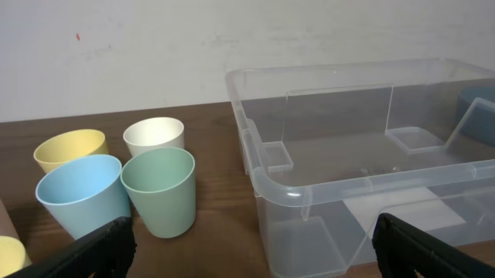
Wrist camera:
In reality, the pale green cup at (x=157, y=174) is 0.067 meters wide.
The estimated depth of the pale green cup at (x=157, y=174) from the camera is 0.308 meters.
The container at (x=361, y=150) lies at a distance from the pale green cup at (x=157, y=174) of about 0.326 meters.
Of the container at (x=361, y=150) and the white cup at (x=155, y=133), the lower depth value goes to the white cup.
